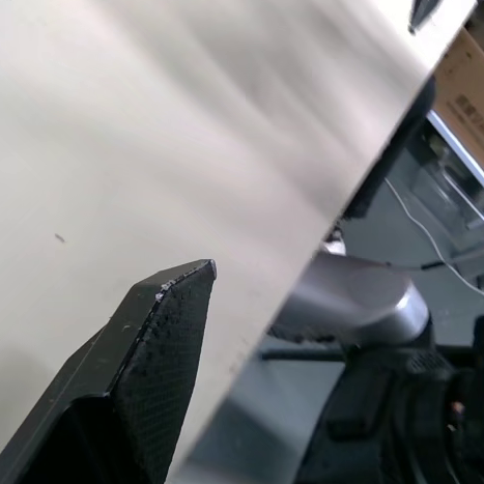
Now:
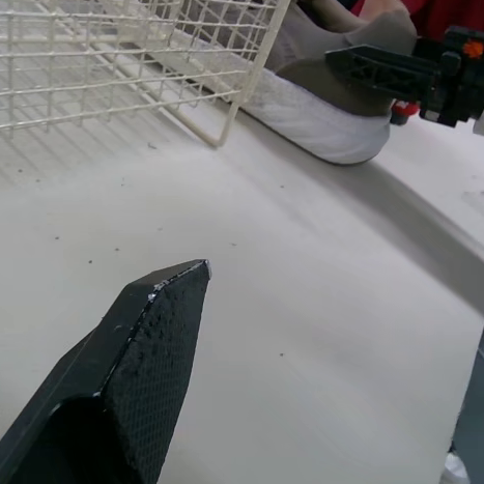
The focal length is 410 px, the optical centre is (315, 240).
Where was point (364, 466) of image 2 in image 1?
[310, 155]
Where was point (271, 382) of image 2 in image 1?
[249, 93]
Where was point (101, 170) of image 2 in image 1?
out of view
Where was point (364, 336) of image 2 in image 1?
[315, 86]
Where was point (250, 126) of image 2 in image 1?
out of view
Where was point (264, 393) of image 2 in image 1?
[245, 97]
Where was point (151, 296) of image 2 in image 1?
on the gripper
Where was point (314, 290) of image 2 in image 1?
[279, 46]
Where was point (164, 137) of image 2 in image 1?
out of view
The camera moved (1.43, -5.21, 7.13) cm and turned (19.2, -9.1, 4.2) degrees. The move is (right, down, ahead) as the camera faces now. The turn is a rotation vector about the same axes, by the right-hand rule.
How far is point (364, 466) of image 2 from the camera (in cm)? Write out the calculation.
Match in image 1: (310, 155)
Lens distortion: small
Without the rotation = (310, 155) rotated by (-19.2, 9.1, -4.2) degrees = (375, 292)
Parallax in y = 292 - 466 = -174 px
Pixels from centre = 292 - 240 = 52 px
Depth = (focal length · move down - pixels from centre · move ahead) / parallax = (410 · (-5.21) - 52 · 7.13) / (-174) = (-2136.1 - 370.76) / (-174) = -2506.86 / (-174) = 14.4 cm
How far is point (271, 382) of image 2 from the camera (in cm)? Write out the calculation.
Match in image 1: (249, 93)
Lens distortion: small
Without the rotation = (249, 93) rotated by (-19.2, 9.1, -4.2) degrees = (312, 240)
Parallax in y = 240 - 382 = -142 px
Pixels from centre = 240 - 240 = 0 px
Depth = (focal length · move down - pixels from centre · move ahead) / parallax = (410 · (-5.21) - 0 · 7.13) / (-142) = (-2136.1 - 0) / (-142) = -2136.1 / (-142) = 15.0 cm
